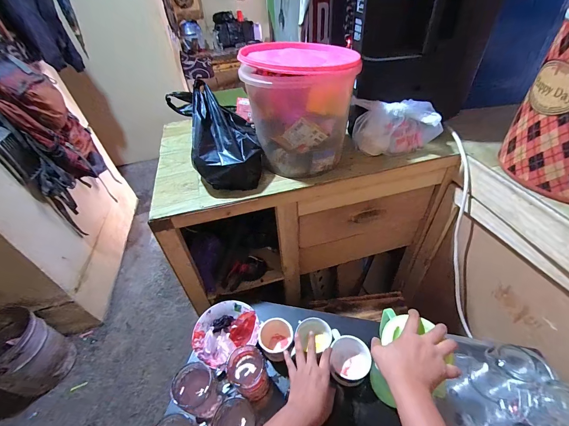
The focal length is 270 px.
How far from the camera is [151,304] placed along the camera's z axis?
5.472 feet

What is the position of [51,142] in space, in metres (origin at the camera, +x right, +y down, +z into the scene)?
(-1.108, -0.334, 1.287)

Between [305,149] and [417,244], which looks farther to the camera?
[417,244]

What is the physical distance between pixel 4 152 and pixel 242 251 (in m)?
1.201

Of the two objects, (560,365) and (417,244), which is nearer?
(560,365)

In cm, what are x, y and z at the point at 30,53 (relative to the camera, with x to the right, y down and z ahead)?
(-145.0, -90.9, 154.3)

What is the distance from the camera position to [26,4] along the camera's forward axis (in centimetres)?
147.0

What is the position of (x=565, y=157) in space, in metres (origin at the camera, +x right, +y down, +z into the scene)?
(0.522, -0.103, 0.503)

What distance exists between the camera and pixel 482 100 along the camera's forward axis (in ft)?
3.073

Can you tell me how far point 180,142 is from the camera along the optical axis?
84.5 cm

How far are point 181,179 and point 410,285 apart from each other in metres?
0.909

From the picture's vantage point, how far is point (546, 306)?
603 mm

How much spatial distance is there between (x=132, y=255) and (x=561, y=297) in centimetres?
221.0

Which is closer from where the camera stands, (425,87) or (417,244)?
(425,87)

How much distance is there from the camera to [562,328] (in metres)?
0.578

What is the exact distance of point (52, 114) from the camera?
133.1cm

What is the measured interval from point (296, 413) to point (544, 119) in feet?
2.284

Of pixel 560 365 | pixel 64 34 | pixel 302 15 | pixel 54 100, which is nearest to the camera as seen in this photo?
pixel 560 365

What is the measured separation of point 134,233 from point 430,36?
96.12 inches

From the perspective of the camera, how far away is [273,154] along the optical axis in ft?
2.102

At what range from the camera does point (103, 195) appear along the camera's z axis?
177.5 centimetres

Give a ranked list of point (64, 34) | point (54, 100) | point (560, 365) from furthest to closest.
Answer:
point (64, 34)
point (54, 100)
point (560, 365)

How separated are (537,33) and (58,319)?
2355mm
